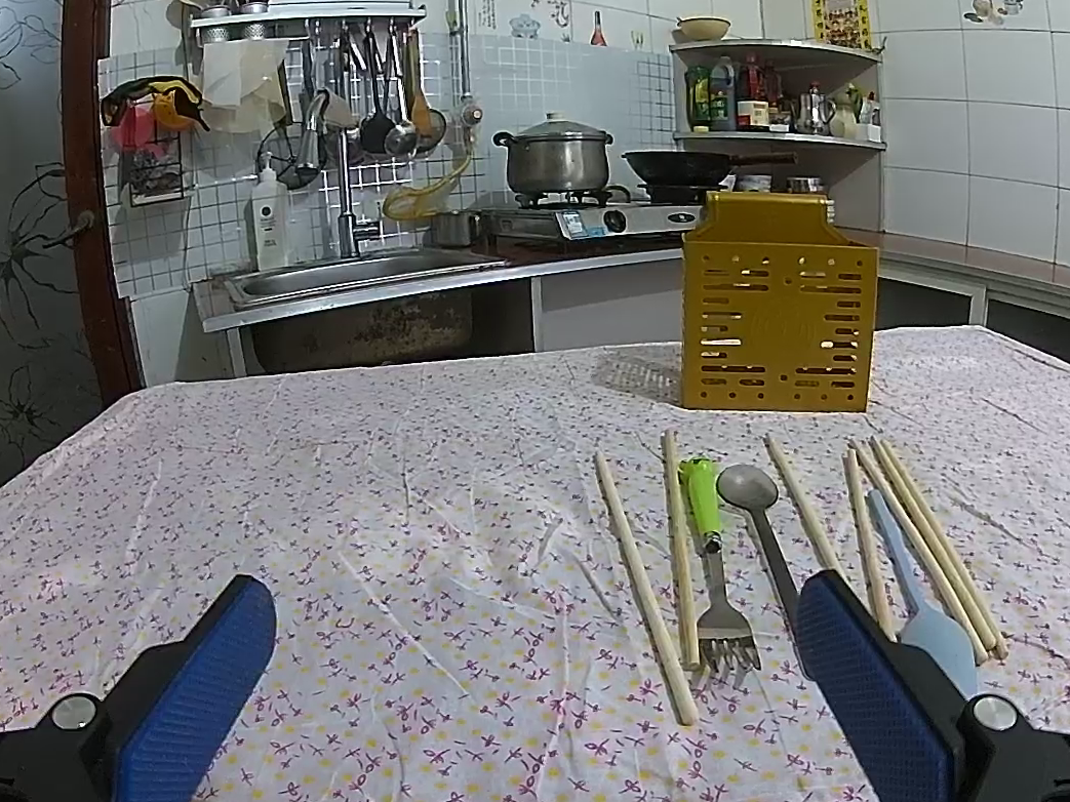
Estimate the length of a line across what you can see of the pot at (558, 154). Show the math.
True size ≈ 23.0 cm
Edge pixels: (507, 155), (606, 151)
Apparent size = √((606 − 507)² + (155 − 151)²) = 99 px
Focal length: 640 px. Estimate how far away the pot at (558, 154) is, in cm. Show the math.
Depth = focal length × true size / apparent size = 640 × 23.0 / 99 = 148.7 cm
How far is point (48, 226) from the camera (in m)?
1.14
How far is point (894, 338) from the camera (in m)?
0.64
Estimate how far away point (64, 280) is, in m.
1.20
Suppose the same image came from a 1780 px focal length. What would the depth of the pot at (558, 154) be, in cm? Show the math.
Depth = focal length × true size / apparent size = 1780 × 23.0 / 99 = 413.5 cm
